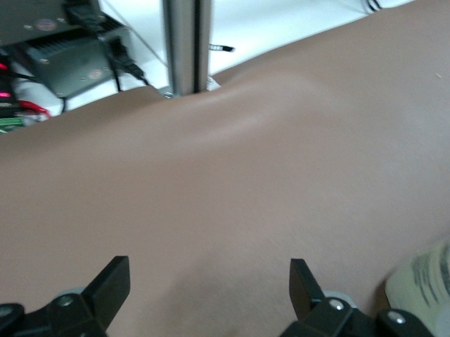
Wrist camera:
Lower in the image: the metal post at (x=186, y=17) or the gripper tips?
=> The gripper tips.
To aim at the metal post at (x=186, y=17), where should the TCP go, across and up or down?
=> 2.8 centimeters left and 19.9 centimeters up.
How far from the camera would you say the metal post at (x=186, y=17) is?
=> About 25.5 centimeters.
